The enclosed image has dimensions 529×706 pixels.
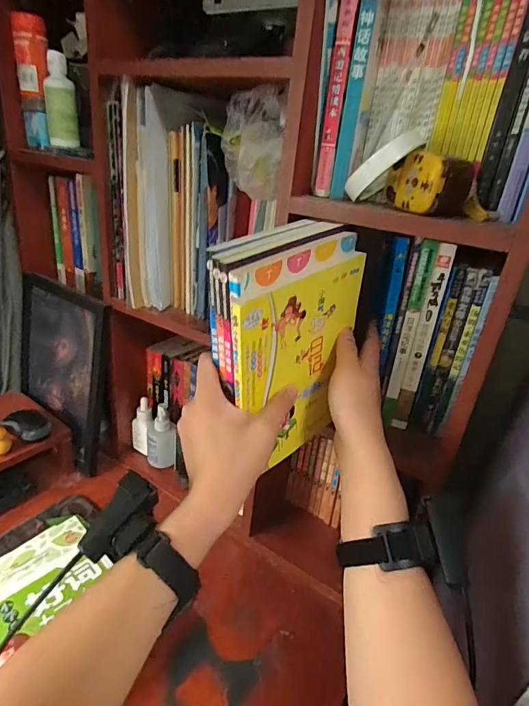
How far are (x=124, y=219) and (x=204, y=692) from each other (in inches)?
23.99

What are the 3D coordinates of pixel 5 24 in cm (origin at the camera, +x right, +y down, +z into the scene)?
(-38.1, -48.3, 61.8)

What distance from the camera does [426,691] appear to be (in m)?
0.300

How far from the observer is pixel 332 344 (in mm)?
465

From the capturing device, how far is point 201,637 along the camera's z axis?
1.783 ft

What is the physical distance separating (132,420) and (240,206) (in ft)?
1.498

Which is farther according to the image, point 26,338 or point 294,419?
point 26,338

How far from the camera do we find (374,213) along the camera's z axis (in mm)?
438

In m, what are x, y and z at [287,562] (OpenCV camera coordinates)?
(0.035, 0.323, 0.648)

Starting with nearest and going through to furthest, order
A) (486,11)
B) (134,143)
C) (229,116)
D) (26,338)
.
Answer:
(486,11), (229,116), (134,143), (26,338)

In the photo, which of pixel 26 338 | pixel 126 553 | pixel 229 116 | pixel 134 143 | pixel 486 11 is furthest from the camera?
pixel 26 338

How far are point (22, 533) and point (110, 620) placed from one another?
1.436ft

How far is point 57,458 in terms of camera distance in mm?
778

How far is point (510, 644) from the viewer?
359mm

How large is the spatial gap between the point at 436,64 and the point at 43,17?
1.940ft

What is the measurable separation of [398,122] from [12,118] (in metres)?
0.606

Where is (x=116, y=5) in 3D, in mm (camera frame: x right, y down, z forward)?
(-186, -437, 527)

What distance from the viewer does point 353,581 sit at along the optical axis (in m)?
0.365

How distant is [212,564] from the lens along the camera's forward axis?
0.632m

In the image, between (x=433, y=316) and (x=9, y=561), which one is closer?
(x=433, y=316)

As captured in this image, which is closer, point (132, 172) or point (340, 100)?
point (340, 100)

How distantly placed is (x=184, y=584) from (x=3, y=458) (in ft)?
1.576

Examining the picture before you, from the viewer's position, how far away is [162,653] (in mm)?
527
